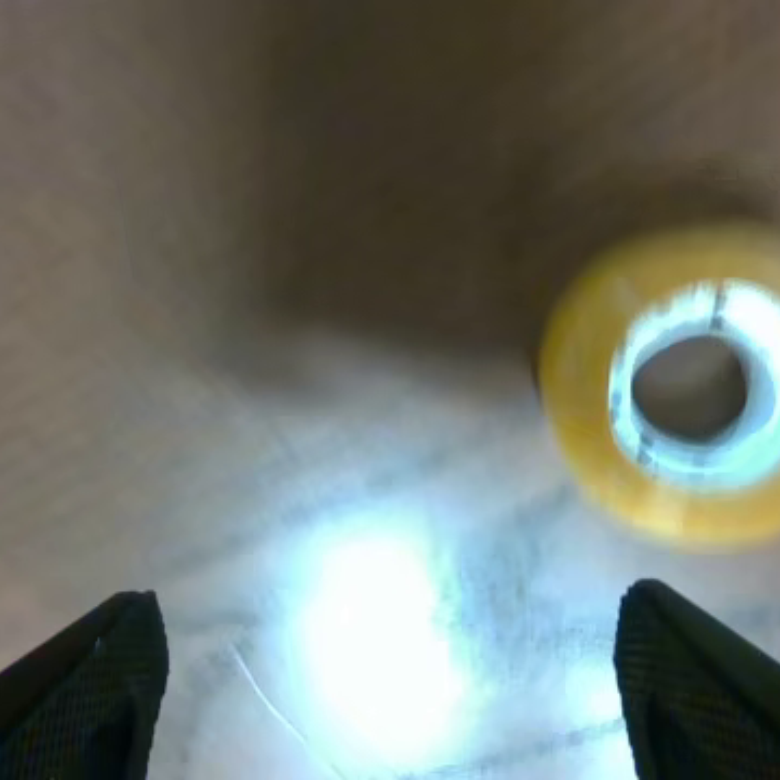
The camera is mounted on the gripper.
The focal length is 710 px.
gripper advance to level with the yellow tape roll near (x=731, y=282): 5 centimeters
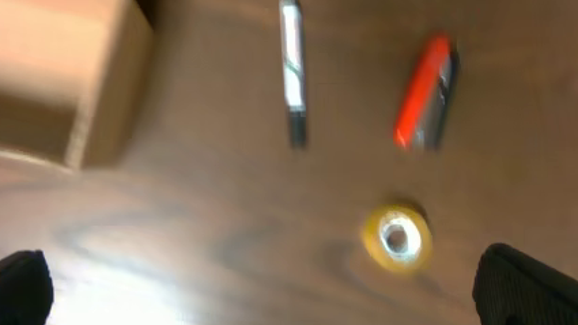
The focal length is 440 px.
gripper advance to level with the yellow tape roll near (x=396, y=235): 25 centimeters
